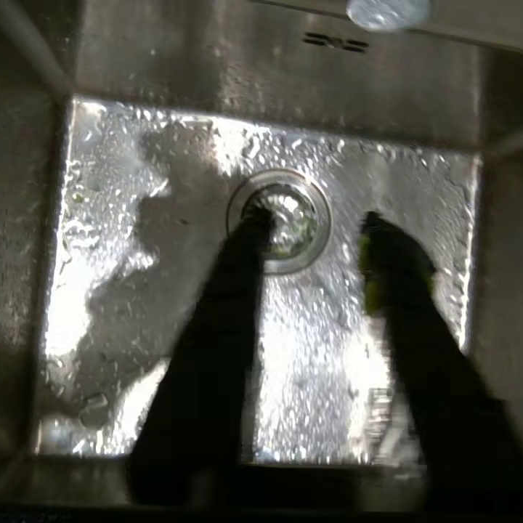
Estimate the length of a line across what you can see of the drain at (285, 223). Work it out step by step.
Physical span ≈ 11.3 cm
Edges: (247, 180), (315, 257)
Span in pixels = sqrt((315 - 247)^2 + (257 - 180)^2) = 103 px
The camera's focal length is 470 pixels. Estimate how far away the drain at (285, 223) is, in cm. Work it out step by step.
Distance = focal length * physical span / span in pixels = 470 * 11.3 / 103 = 51.6 cm
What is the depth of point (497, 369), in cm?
47.9
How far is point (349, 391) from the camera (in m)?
0.526
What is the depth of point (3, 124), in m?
0.380
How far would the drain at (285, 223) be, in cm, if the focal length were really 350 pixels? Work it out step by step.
Distance = focal length * physical span / span in pixels = 350 * 11.3 / 103 = 38.4 cm
